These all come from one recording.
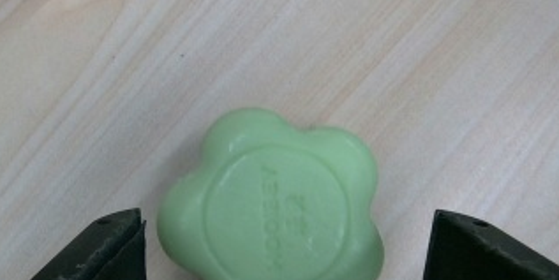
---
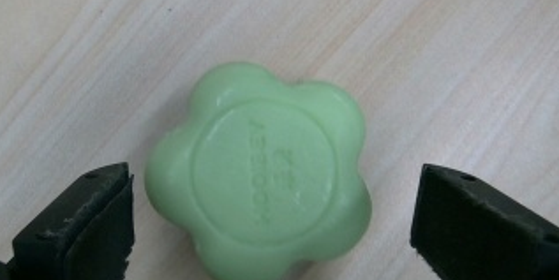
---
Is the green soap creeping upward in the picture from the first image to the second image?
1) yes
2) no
1
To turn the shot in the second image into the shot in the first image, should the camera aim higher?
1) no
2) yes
2
